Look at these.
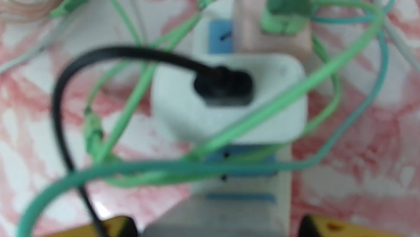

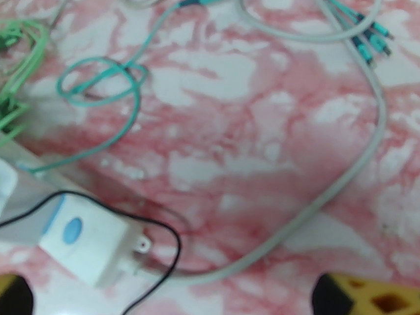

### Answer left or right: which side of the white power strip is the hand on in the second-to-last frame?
Left

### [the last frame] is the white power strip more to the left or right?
Left

